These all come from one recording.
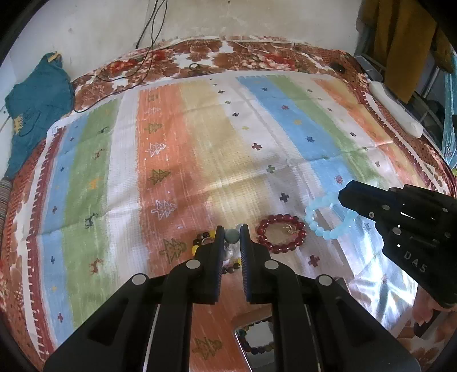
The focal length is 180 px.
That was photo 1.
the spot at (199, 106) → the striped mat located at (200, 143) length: 13.2 cm.
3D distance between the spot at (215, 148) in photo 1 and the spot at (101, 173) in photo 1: 24.1 cm.
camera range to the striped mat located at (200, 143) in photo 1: 33.6 cm.
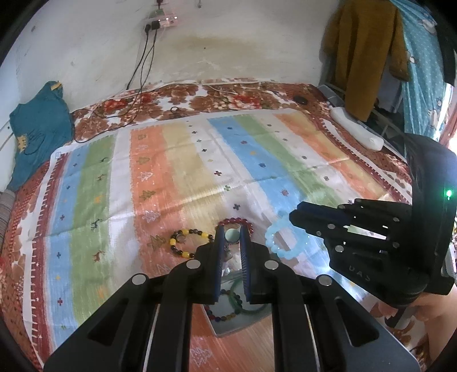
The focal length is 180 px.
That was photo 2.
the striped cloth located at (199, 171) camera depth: 46.8 cm.
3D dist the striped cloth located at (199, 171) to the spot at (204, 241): 20.3 cm.
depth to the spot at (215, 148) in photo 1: 33.0 cm.
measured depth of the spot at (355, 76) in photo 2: 70.5 cm.
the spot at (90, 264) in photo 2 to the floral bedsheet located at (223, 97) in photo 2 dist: 88.5 cm.
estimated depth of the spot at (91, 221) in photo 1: 23.1 cm.
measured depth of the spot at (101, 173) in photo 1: 28.2 cm.
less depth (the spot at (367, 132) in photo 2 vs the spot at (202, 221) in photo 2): The spot at (202, 221) in photo 2.
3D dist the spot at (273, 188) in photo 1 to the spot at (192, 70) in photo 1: 52.8 cm.
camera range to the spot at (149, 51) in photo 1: 54.4 cm.
